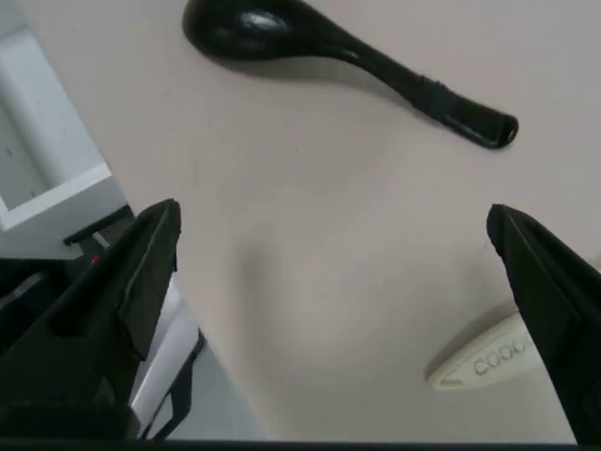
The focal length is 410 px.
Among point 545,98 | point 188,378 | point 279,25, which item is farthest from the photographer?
point 188,378

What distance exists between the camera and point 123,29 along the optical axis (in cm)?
19.8

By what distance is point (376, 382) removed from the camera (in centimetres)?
20.2

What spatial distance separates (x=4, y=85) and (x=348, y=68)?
0.60 metres

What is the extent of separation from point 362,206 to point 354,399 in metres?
0.10

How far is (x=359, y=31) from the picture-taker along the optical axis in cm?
21.9

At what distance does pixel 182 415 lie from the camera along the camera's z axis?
757 mm

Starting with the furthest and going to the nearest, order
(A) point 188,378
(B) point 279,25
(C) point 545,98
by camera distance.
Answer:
1. (A) point 188,378
2. (C) point 545,98
3. (B) point 279,25

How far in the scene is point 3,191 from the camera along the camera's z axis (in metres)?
0.47

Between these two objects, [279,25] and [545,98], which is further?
[545,98]

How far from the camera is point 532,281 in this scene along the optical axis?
0.10m

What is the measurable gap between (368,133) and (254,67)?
0.222 feet

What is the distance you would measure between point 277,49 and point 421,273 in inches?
5.23

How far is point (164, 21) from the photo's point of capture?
20.1 cm

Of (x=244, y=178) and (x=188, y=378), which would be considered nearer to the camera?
(x=244, y=178)

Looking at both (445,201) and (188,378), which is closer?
(445,201)

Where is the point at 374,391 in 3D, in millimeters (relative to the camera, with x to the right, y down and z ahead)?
(37, 82, 201)

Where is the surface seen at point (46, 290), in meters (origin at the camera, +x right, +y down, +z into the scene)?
(-0.467, 0.119, 0.752)

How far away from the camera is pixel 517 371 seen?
0.21 metres

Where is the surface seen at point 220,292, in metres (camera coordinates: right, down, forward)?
(-0.037, 0.032, 0.193)

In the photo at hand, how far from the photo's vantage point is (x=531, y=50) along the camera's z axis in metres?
0.24

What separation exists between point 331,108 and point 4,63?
24.18 inches

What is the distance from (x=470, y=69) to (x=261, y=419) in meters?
0.22
